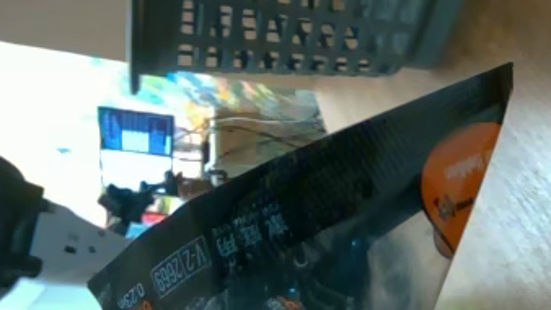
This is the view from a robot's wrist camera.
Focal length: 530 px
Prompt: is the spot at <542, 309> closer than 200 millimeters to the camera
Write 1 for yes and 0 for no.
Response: 0

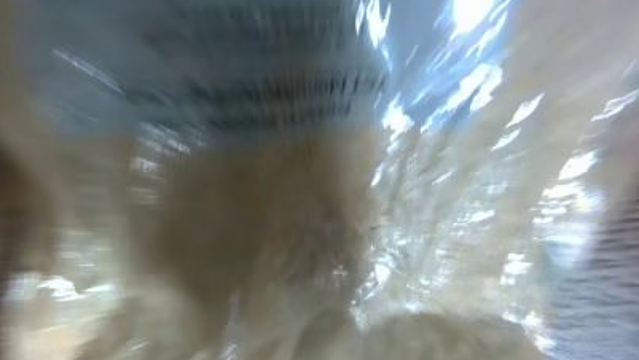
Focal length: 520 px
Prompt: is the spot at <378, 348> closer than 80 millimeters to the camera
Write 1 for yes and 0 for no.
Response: 0

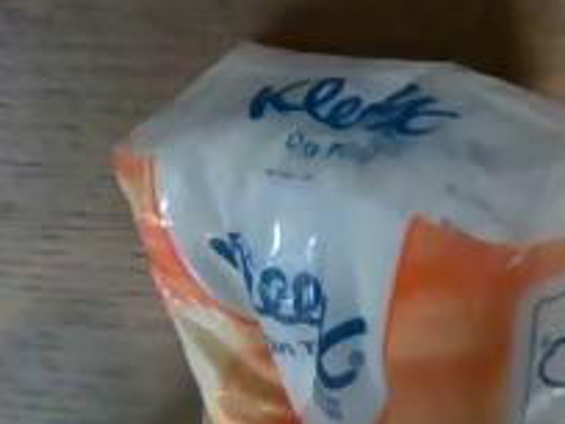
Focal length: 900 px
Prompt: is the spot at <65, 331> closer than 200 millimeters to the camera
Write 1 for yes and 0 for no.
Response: 1

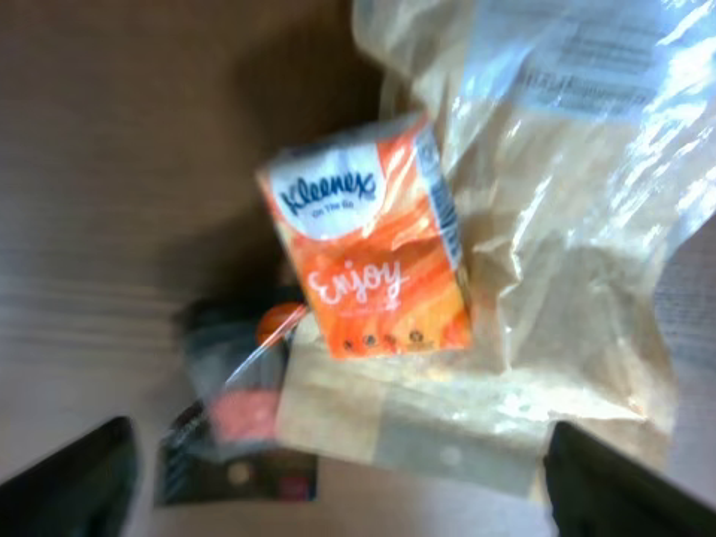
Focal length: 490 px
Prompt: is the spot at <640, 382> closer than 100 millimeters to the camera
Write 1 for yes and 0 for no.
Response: 0

